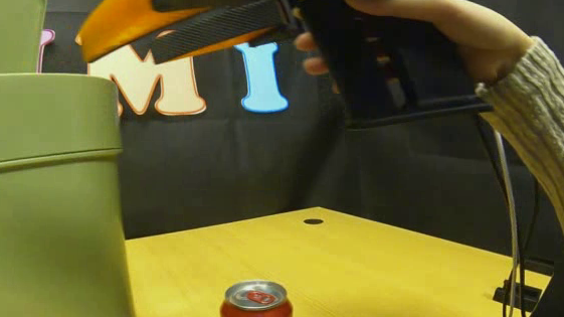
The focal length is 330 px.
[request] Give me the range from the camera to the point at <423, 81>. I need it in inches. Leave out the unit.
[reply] 5.1
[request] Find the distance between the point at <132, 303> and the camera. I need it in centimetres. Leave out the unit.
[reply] 14.5
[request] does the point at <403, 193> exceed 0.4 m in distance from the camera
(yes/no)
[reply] yes
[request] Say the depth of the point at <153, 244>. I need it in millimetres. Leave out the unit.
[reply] 646
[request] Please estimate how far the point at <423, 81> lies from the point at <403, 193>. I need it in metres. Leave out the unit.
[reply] 0.864
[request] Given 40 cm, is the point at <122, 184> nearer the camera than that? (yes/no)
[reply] no
